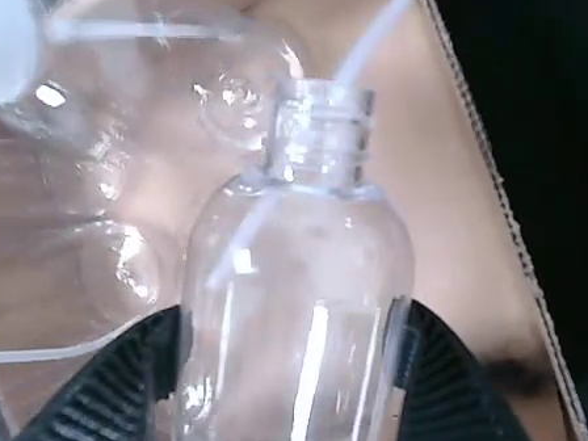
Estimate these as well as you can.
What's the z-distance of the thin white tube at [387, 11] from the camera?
17.5 cm
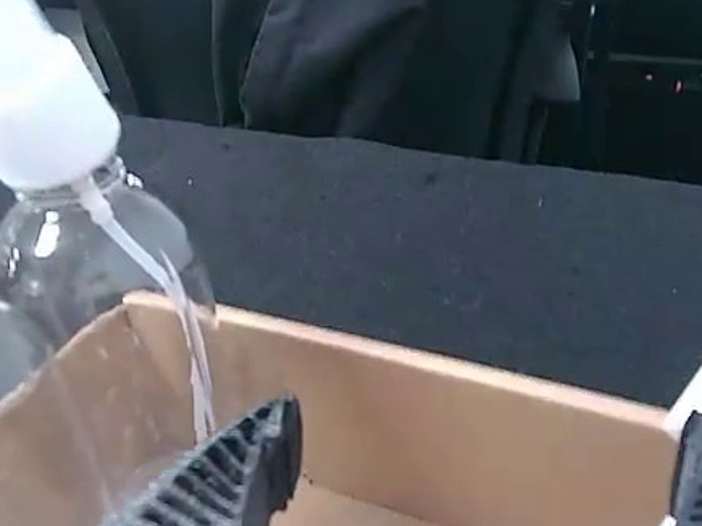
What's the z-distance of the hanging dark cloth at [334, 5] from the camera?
52.0 cm
